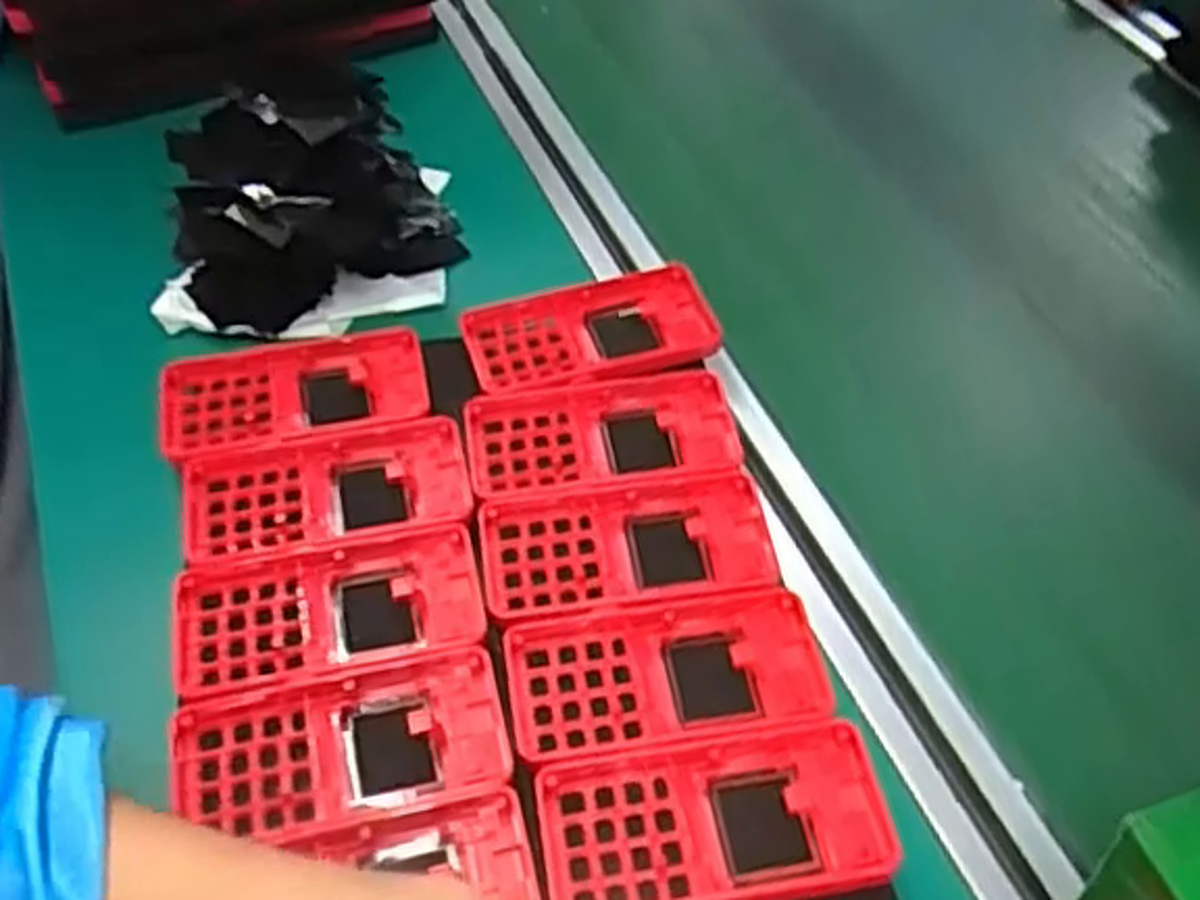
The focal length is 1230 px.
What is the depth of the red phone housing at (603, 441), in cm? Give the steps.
Endpoints: (466, 452), (734, 418)
Real size: about 12.5 cm
Size in the image = sqrt((734 - 466)^2 + (452 - 418)^2) = 270 px
Depth = focal length * real size / size in the image = 1230 * 12.5 / 270 = 56.9 cm
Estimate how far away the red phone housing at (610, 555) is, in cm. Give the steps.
Endpoints: (482, 568), (767, 524)
Real size: about 12.3 cm
Size in the image = sqrt((767 - 482)^2 + (568 - 524)^2) = 288 px
Depth = focal length * real size / size in the image = 1230 * 12.3 / 288 = 52.5 cm
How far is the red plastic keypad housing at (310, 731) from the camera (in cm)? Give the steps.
Endpoints: (170, 789), (505, 718)
Real size: about 12.8 cm
Size in the image = sqrt((505 - 170)^2 + (789 - 718)^2) = 342 px
Depth = focal length * real size / size in the image = 1230 * 12.8 / 342 = 46.0 cm
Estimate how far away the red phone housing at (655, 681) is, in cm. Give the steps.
Endpoints: (508, 697), (818, 645)
Real size: about 12.3 cm
Size in the image = sqrt((818 - 508)^2 + (697 - 645)^2) = 314 px
Depth = focal length * real size / size in the image = 1230 * 12.3 / 314 = 48.2 cm
